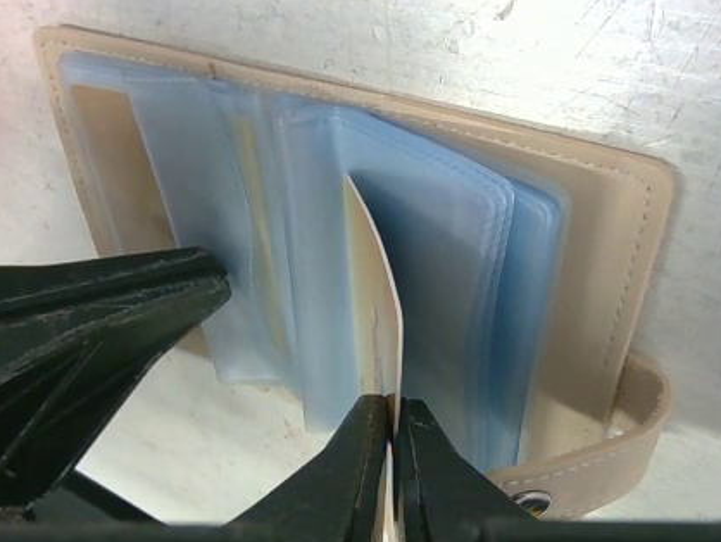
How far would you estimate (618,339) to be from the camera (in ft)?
0.43

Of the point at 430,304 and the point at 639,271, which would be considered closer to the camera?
the point at 639,271

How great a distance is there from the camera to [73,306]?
6.24 inches

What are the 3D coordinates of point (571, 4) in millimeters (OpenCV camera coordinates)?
(34, -42, 109)

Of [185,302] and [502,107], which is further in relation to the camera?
[185,302]

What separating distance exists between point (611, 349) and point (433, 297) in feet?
0.13

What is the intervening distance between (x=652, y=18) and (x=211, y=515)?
27.1cm

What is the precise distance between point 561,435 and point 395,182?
0.07 metres

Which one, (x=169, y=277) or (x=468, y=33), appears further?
(x=169, y=277)

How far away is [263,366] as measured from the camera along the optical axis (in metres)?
0.21

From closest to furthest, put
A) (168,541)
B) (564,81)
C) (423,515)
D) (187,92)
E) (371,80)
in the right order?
1. (168,541)
2. (423,515)
3. (564,81)
4. (371,80)
5. (187,92)

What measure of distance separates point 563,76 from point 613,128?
12mm

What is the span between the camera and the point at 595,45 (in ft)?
0.36

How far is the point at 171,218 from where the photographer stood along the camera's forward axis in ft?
0.61

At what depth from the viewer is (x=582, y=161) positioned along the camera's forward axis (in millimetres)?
121

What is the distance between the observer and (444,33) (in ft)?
0.41

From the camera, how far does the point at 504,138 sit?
0.13 m

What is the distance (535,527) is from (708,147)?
0.311ft

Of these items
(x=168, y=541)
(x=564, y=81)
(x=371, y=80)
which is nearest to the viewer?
(x=168, y=541)

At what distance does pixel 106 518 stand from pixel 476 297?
0.33m

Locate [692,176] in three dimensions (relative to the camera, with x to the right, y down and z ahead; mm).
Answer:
(55, -16, 111)

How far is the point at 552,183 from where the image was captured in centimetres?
12.6

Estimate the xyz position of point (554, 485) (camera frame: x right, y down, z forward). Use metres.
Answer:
(0.035, 0.039, 0.119)
